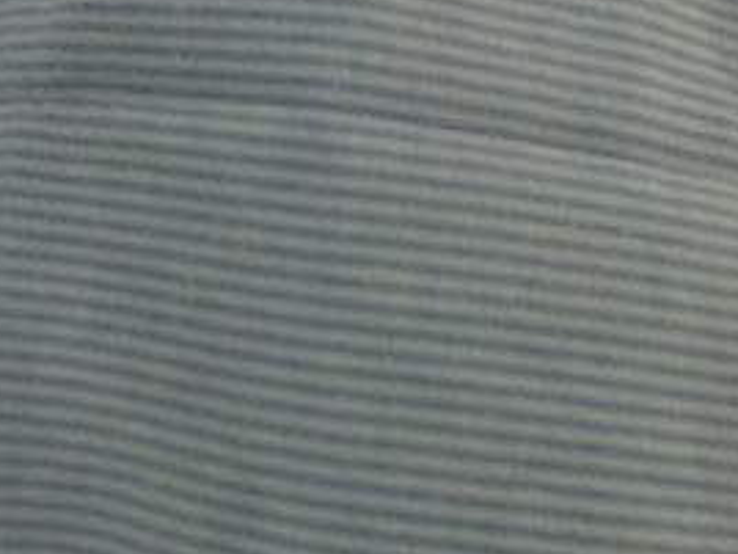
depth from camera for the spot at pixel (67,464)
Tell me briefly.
The spot at pixel (67,464) sits about 16.4 centimeters away.
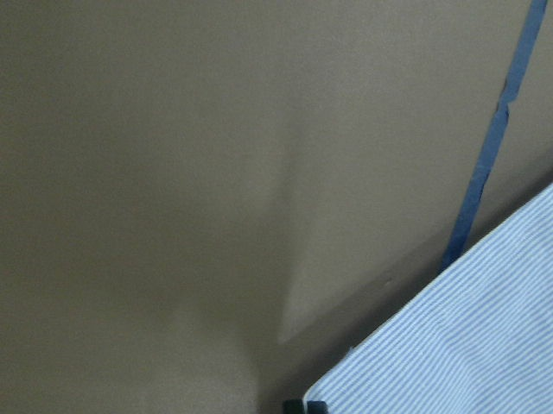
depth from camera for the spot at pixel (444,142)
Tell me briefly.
The spot at pixel (444,142) sits about 18.3 centimeters away.
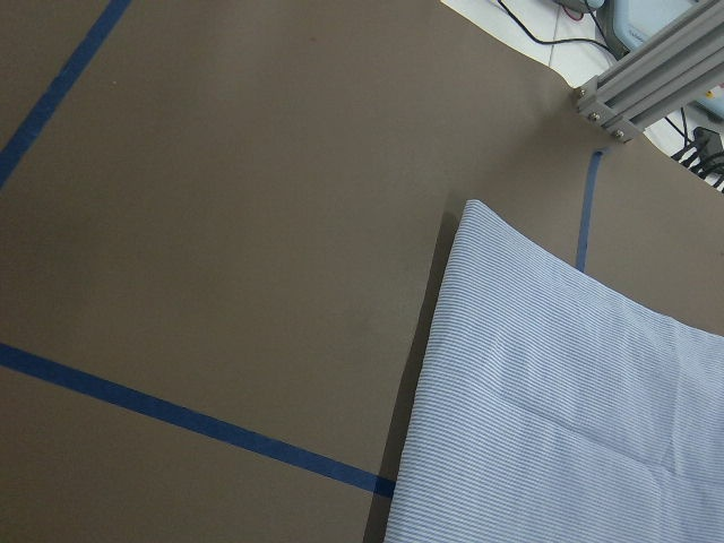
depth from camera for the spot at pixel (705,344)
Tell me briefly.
The spot at pixel (705,344) sits about 48.5 centimeters away.
